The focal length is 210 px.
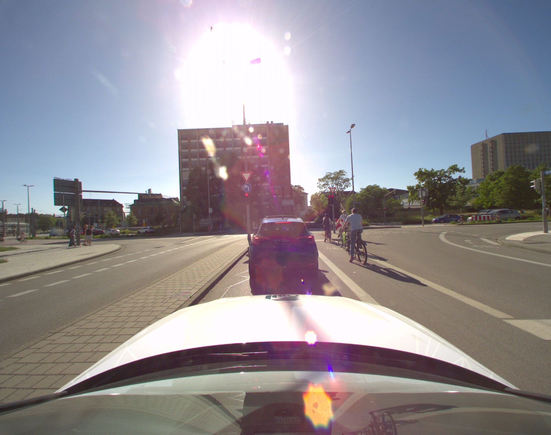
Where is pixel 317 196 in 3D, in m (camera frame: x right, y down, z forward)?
(14.49, -7.42, 78.75)

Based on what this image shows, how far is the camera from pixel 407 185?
157 ft

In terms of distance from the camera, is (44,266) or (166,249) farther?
(166,249)

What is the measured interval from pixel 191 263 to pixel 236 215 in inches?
1791

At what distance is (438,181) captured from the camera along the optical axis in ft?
141

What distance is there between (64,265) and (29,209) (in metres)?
78.6

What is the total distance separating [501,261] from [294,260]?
6.81 meters

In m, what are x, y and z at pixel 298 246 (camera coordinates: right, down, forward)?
(0.45, 0.72, 4.99)

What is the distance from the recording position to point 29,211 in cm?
5777

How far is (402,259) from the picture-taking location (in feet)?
23.4

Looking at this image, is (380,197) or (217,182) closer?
(380,197)

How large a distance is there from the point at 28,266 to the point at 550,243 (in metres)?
21.7

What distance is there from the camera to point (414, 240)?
39.2 ft

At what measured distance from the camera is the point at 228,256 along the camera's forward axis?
770 centimetres

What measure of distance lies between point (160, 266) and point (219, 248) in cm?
400

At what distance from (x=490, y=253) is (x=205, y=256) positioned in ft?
36.2

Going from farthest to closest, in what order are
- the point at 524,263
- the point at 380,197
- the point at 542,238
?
the point at 380,197, the point at 542,238, the point at 524,263

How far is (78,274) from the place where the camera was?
6.76m

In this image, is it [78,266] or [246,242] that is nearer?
[78,266]

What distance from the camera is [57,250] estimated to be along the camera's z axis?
1509cm

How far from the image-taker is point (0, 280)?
6.22m

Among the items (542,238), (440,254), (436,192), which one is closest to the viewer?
(440,254)

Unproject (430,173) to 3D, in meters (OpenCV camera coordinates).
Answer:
(32.66, -9.14, 44.66)
